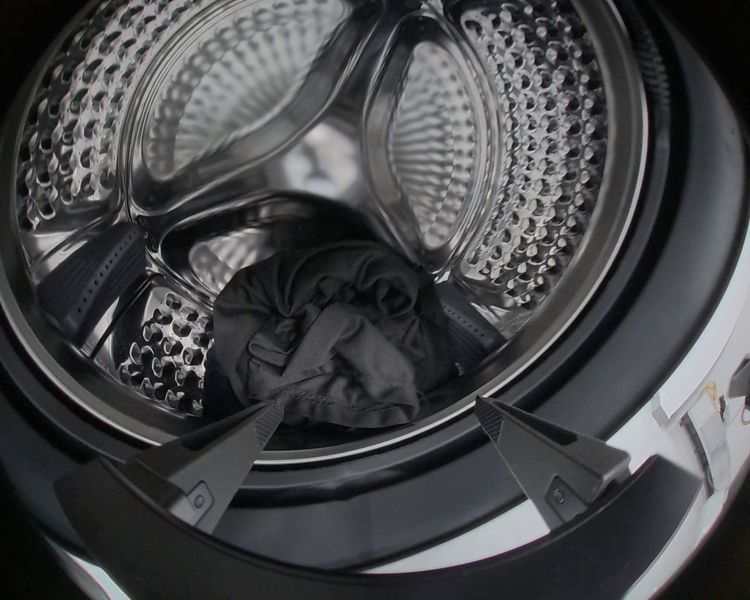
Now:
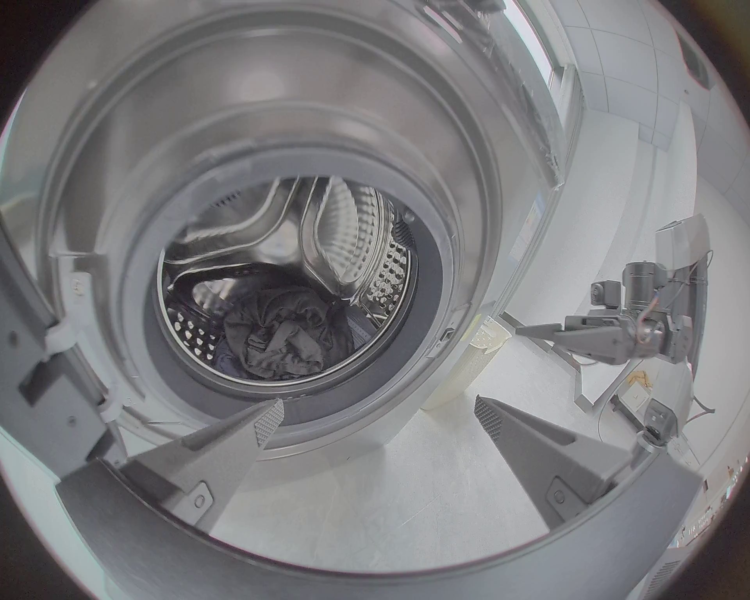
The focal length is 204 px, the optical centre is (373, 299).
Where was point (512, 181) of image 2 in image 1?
out of view
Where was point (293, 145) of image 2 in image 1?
out of view
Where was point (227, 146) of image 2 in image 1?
out of view
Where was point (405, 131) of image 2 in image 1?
out of view
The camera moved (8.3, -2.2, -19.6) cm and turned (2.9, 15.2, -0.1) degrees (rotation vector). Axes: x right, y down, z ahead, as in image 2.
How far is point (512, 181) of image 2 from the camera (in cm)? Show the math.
Match in image 1: out of view, so can't triangulate
Depth by eye ≈ 17.6 cm
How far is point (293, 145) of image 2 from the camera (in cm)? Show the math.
Match in image 1: out of view, so can't triangulate
Depth by eye ≈ 8.8 cm
